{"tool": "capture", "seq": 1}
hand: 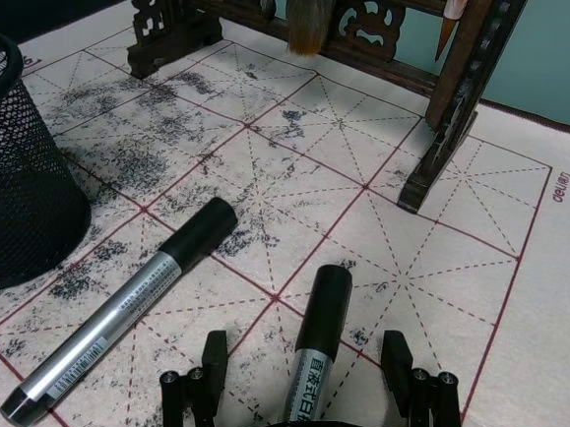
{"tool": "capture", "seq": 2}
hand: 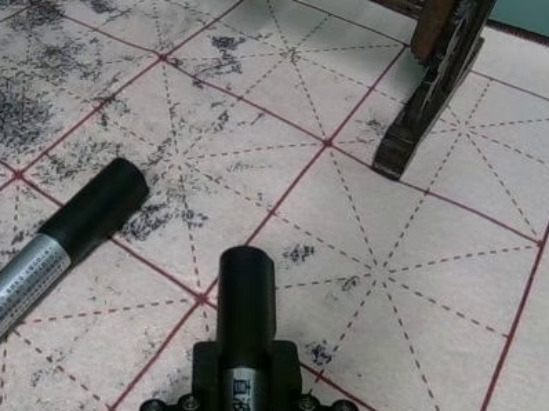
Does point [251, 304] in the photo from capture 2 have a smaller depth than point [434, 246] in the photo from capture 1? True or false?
true
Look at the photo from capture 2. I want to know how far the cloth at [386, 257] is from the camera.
approx. 22.1 centimeters
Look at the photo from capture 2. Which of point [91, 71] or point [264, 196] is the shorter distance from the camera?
point [264, 196]
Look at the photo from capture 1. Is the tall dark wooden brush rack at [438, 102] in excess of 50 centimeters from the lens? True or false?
false
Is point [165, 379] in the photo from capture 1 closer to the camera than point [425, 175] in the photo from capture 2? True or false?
true
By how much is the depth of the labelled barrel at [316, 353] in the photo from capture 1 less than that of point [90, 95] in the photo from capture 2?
9.4 centimeters
